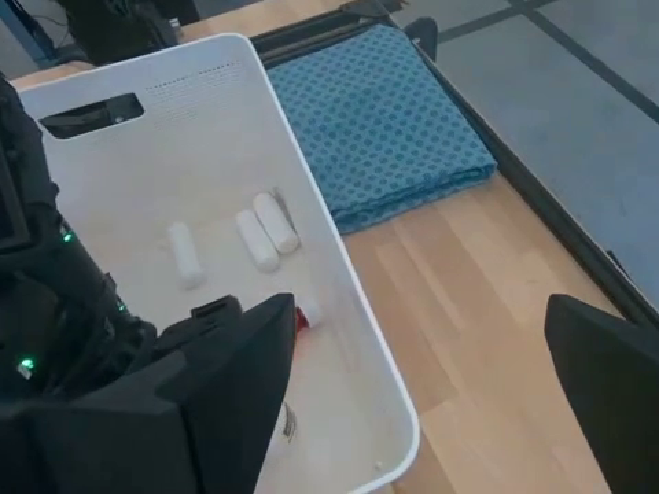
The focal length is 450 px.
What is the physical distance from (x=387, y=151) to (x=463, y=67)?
1.728m

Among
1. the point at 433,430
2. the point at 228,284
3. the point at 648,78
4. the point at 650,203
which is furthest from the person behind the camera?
the point at 648,78

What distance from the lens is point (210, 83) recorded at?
0.418 m

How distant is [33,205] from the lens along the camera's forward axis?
0.228 metres

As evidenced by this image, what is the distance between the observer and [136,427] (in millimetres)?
55

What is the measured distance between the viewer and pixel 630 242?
144.9 centimetres

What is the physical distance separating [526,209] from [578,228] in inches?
2.61

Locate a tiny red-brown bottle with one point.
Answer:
(301, 319)

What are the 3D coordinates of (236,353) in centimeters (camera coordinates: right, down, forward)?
(-1.6, 1.8, 7.8)

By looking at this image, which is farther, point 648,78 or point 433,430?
point 648,78

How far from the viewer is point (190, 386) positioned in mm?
67

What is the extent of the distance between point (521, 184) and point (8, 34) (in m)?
1.888

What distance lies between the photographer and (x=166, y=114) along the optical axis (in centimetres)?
43.0

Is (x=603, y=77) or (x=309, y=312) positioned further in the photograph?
(x=603, y=77)

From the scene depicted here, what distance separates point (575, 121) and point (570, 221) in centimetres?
157.0

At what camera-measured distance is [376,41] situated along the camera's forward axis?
0.620 meters

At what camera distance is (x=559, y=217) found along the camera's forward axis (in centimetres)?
49.7

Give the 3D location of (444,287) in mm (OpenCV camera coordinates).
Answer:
(128, 45, 486)
